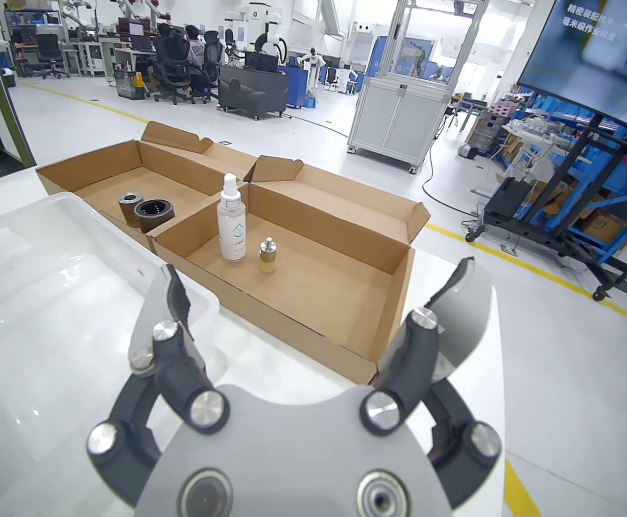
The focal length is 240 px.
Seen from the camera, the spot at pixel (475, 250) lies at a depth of 167.9 cm.
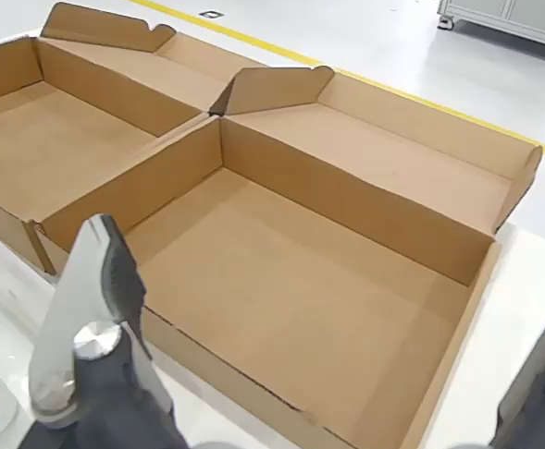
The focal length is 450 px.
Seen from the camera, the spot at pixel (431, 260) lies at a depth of 41.9 cm.
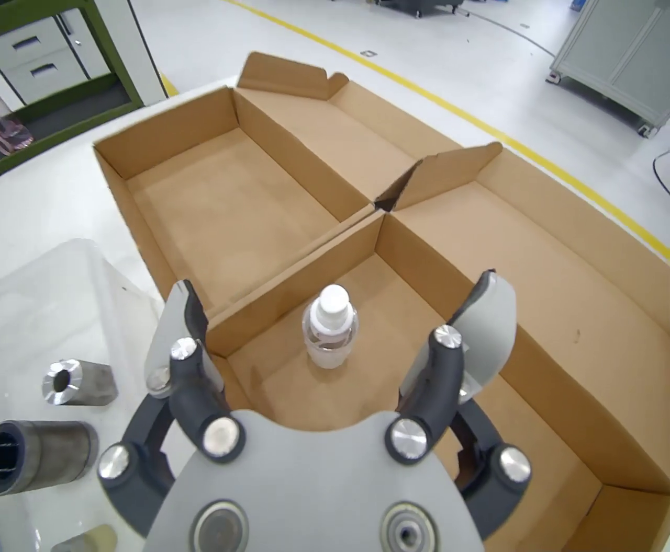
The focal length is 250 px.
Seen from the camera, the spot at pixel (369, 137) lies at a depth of 40.4 cm.
